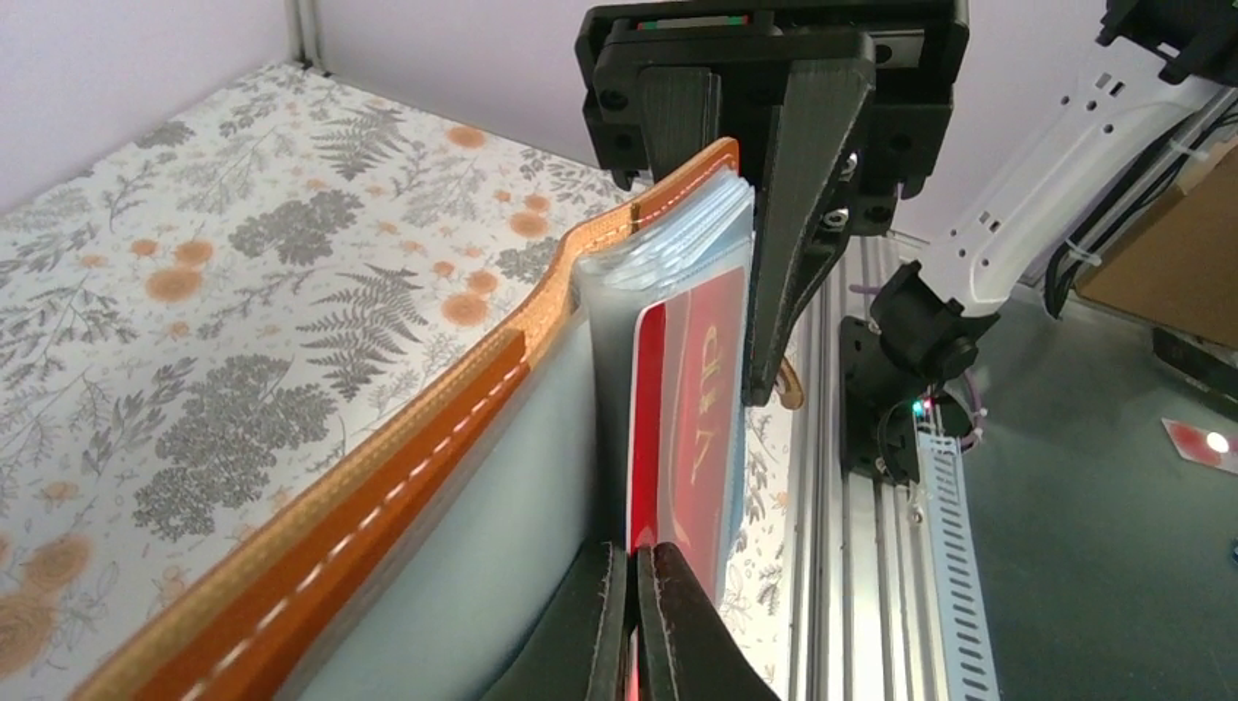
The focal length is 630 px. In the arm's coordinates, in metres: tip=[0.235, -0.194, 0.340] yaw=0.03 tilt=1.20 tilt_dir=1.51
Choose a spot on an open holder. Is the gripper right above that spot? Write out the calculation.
Open holder: pixel (438, 424)
Going straight down, the gripper lands at: (633, 577)
Error right in the picture ~ -0.027 m
Error up in the picture ~ -0.004 m
Picture right, in the arm's axes = (cos(yaw), sin(yaw)) = (cos(0.03), sin(0.03)) = (1.000, 0.030)
Picture up, in the arm's axes = (-sin(yaw), cos(yaw)) = (-0.030, 1.000)
Move = error right * picture right + error up * picture up = -0.027 * (1.000, 0.030) + (-0.004) * (-0.030, 1.000) = (-0.027, -0.005) m
Goal = tip + move = (0.235, -0.194) + (-0.027, -0.005) = (0.208, -0.199) m
Length of the move = sqrt((-0.027)**2 + (-0.005)**2) = 0.027 m
Lined up (within 0.02 m)? 0.027 >= 0.02, so no
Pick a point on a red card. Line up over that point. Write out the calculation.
Red card: pixel (686, 409)
Going straight down, the gripper lands at: (633, 577)
Error right in the picture ~ 0.007 m
Error up in the picture ~ 0.024 m
Picture right, in the arm's axes = (cos(yaw), sin(yaw)) = (cos(0.03), sin(0.03)) = (1.000, 0.030)
Picture up, in the arm's axes = (-sin(yaw), cos(yaw)) = (-0.030, 1.000)
Move = error right * picture right + error up * picture up = 0.007 * (1.000, 0.030) + 0.024 * (-0.030, 1.000) = (0.006, 0.024) m
Goal = tip + move = (0.235, -0.194) + (0.006, 0.024) = (0.241, -0.170) m
Length of the move = sqrt(0.006**2 + 0.024**2) = 0.025 m
Lined up before moving (within 0.02 m)? 0.025 >= 0.02, so no
